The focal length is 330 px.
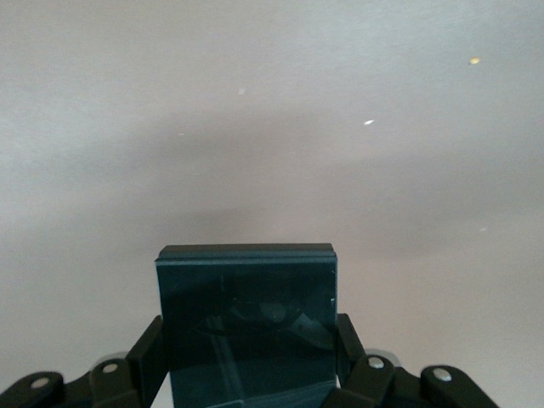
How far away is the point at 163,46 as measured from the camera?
0.769 feet

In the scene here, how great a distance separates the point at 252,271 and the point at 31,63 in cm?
24.1

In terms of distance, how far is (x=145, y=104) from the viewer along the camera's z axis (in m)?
0.25

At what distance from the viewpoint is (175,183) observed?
26.8 cm

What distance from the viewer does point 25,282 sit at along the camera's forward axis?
0.30 m

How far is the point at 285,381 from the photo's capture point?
142 millimetres

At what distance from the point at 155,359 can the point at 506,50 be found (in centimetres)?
28.8

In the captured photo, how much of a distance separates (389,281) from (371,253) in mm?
34

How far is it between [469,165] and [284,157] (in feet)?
0.48

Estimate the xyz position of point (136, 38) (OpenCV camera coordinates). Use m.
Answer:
(-0.098, -0.119, 0.233)

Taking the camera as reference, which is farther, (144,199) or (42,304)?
(42,304)

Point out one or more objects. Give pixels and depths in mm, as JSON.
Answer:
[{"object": "black phone", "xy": [246, 323], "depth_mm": 137}]

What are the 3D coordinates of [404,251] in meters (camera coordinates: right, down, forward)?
(0.112, 0.040, 0.283)

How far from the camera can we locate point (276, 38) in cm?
23.1

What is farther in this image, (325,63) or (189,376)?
(325,63)

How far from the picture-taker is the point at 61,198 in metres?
0.28

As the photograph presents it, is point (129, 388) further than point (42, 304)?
No

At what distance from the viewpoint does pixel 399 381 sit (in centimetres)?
10.4
